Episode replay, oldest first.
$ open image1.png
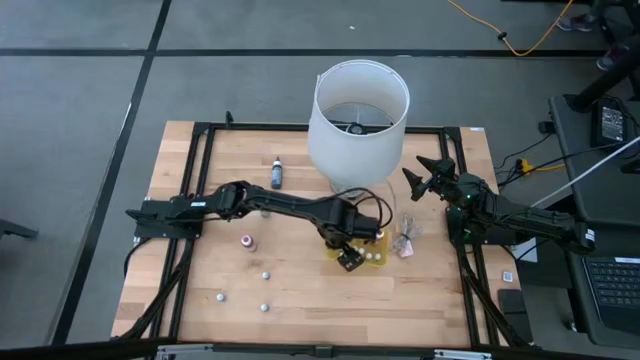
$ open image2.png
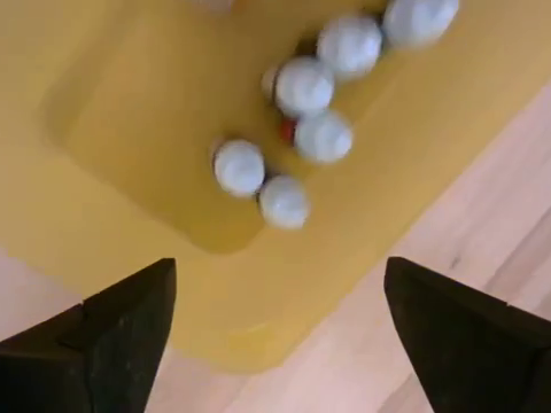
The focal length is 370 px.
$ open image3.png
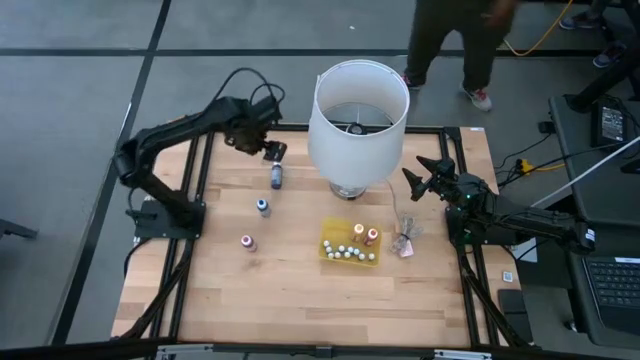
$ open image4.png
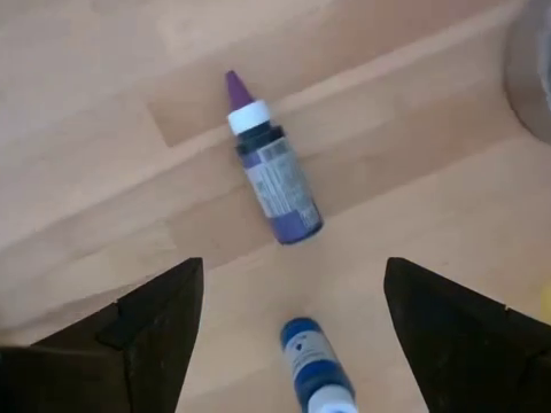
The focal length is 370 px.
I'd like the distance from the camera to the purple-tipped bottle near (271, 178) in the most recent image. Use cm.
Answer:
Estimated at 25.3 centimetres.
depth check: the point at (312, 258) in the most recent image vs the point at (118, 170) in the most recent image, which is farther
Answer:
The point at (312, 258) in the most recent image sits farther back.
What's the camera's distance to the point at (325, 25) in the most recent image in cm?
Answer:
About 27.9 centimetres from the camera.
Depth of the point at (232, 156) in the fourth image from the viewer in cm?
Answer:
27.5 centimetres, roughly.
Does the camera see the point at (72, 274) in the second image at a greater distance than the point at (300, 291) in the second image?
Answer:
No
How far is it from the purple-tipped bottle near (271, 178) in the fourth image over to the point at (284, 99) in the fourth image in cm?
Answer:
They're about 6.5 centimetres apart.
